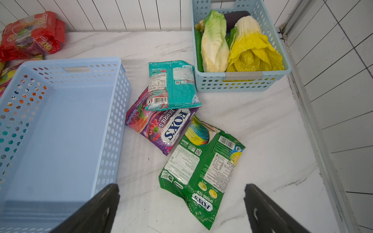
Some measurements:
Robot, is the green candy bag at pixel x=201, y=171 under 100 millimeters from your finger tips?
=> No
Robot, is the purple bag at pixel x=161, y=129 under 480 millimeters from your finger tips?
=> Yes
